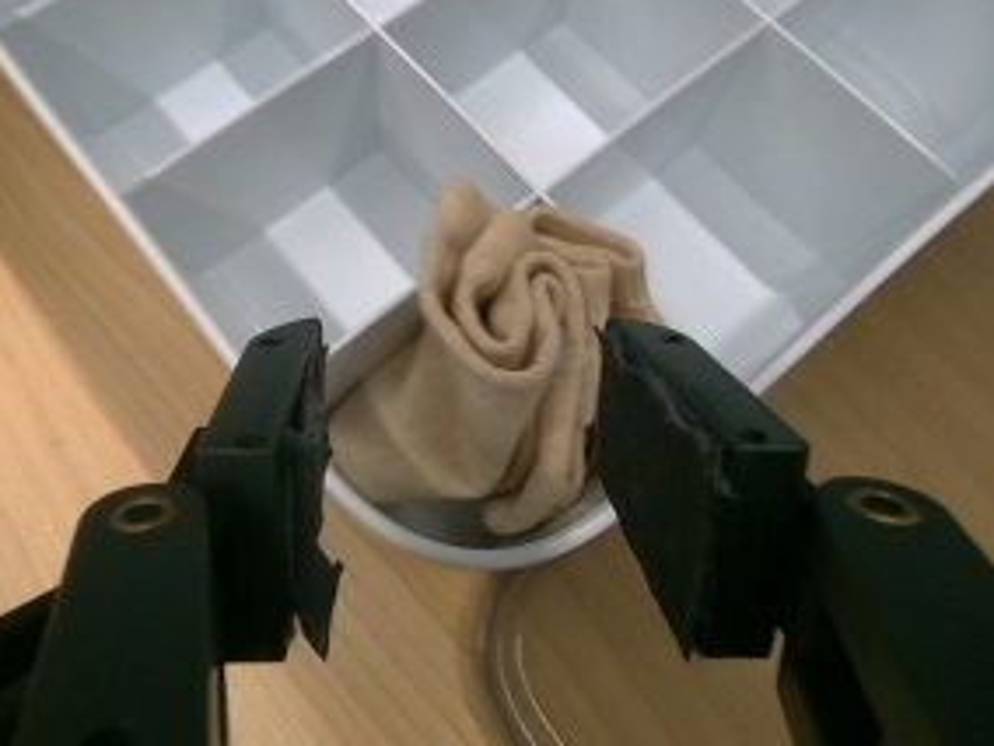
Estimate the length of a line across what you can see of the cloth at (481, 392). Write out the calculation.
Physical size ≈ 6.7 cm
Endpoints: (437, 494), (561, 212)
Apparent size = √((561 − 437)² + (494 − 212)²) = 308 px
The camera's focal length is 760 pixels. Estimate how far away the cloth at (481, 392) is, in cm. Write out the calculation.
Depth = focal length × physical size / apparent size = 760 × 6.7 / 308 = 16.5 cm
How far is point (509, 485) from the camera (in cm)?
16.7
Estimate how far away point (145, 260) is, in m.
0.236
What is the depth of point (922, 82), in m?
0.240
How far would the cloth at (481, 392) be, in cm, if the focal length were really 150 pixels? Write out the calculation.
Depth = focal length × physical size / apparent size = 150 × 6.7 / 308 = 3.3 cm
